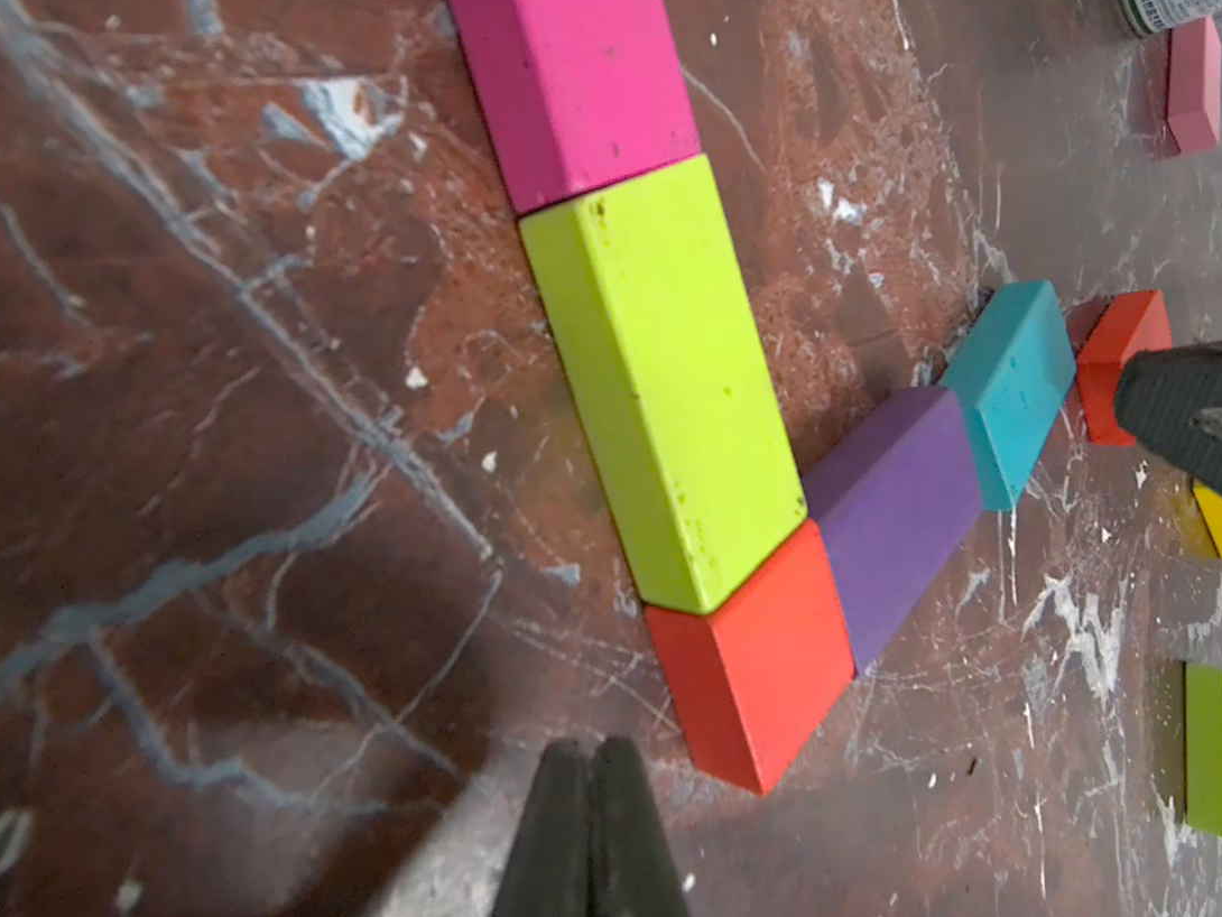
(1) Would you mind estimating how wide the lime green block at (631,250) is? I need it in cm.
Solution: 3.2 cm
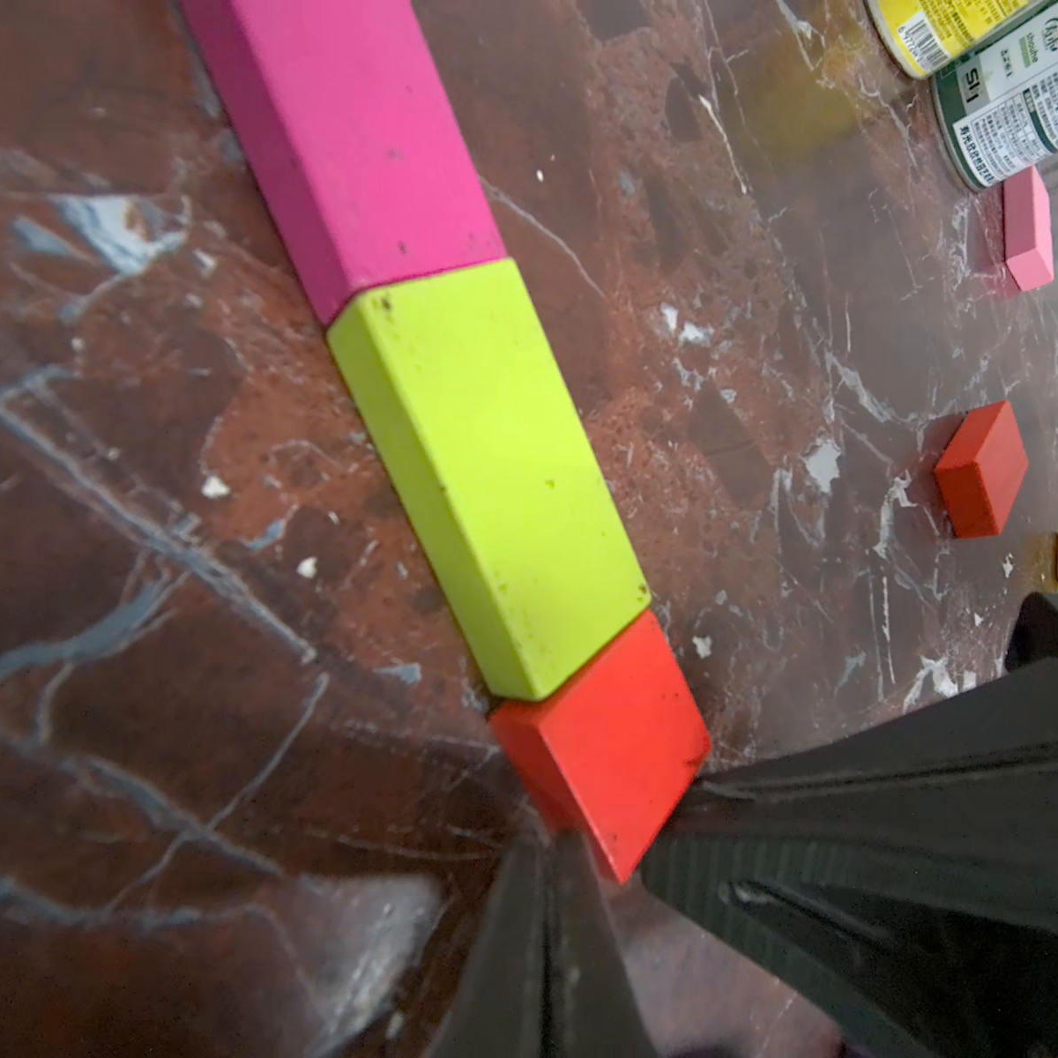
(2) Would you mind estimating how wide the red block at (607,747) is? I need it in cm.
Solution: 3.2 cm
